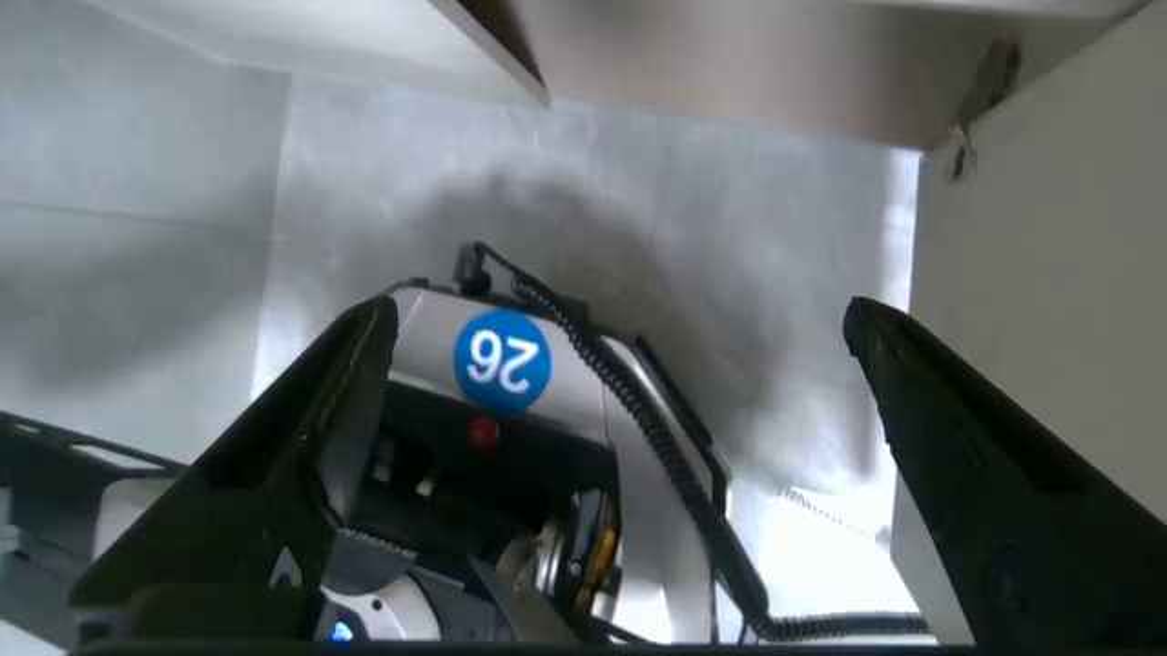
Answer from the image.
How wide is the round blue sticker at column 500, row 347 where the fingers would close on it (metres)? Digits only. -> 0.093
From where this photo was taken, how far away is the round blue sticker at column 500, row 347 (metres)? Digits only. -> 0.559
